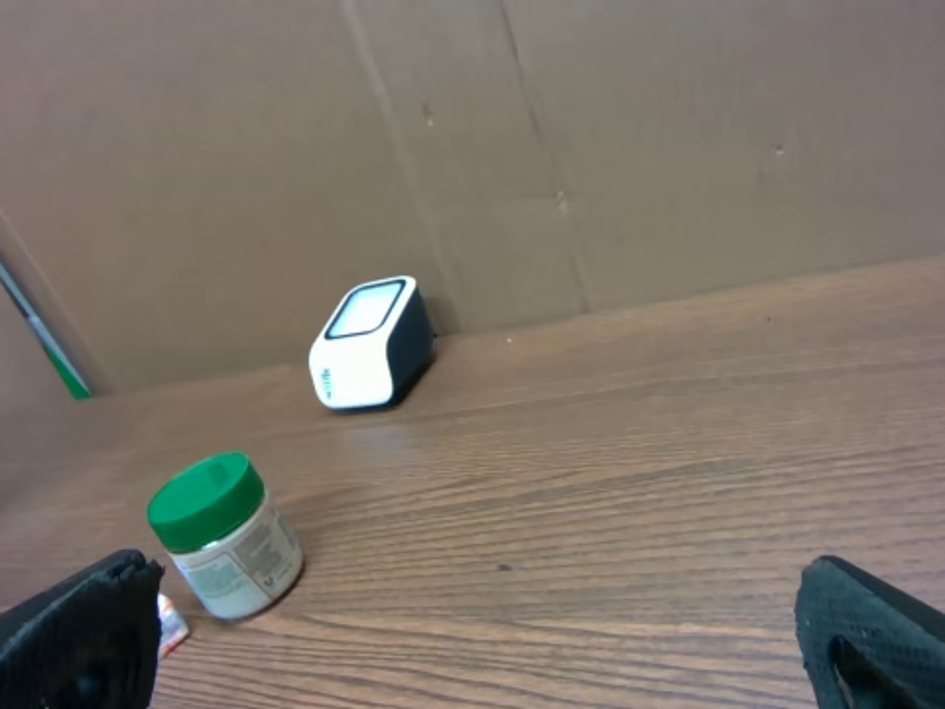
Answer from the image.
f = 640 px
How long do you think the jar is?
~10.1 centimeters.
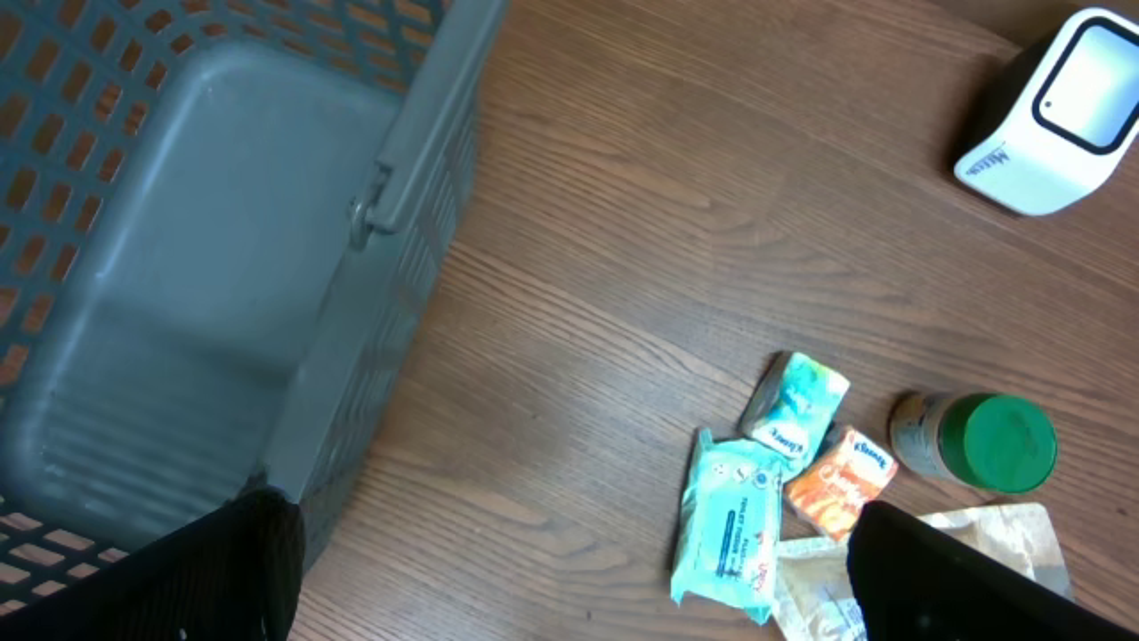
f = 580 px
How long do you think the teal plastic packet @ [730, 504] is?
~11.7 centimeters.
